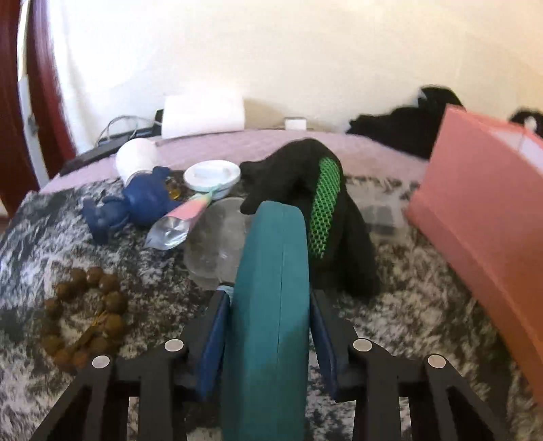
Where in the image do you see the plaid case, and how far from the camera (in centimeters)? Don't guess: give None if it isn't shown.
None
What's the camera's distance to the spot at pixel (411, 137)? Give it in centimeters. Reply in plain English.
38.6 centimeters from the camera.
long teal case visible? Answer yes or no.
yes
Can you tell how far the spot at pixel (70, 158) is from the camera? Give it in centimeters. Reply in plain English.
It's roughly 60.7 centimeters from the lens.
